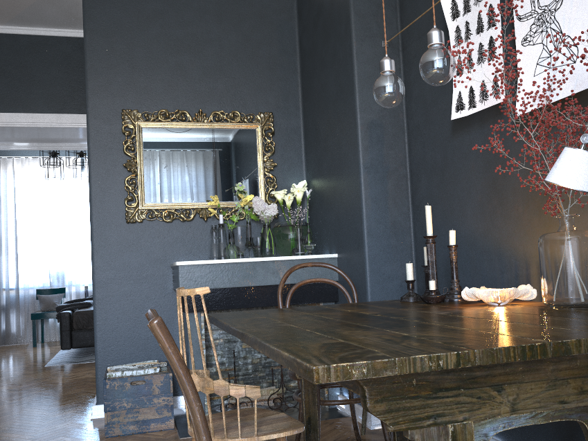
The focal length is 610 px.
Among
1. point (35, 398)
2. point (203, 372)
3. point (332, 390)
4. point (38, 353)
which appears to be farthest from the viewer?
point (38, 353)

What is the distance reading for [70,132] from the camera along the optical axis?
564cm

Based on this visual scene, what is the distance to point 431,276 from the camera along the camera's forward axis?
2.57m

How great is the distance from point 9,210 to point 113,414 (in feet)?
22.2

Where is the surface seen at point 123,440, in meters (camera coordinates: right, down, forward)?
(-0.94, 1.21, 3.39)

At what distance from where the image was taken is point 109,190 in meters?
4.15

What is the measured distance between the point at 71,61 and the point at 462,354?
195 inches

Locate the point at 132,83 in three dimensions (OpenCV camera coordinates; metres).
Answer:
(-1.10, -0.94, 4.26)

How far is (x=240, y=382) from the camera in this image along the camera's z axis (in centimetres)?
421

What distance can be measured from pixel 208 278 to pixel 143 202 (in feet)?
2.80

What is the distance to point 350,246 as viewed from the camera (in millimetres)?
3638

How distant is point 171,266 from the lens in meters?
4.09

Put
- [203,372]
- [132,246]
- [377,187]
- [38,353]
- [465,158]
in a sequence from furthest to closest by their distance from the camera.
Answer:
1. [38,353]
2. [132,246]
3. [377,187]
4. [465,158]
5. [203,372]

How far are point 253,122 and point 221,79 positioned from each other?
38cm

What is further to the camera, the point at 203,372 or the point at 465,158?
the point at 465,158

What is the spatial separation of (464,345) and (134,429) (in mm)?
2780

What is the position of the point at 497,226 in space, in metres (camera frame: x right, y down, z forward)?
(0.89, 0.03, 2.67)

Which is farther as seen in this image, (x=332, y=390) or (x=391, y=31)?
(x=332, y=390)

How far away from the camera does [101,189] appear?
414 centimetres

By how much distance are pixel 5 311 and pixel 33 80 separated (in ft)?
16.7

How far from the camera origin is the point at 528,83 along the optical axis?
89.3 inches

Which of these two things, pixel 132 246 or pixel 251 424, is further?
pixel 132 246

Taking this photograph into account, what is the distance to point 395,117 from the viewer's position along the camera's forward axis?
3.52 metres
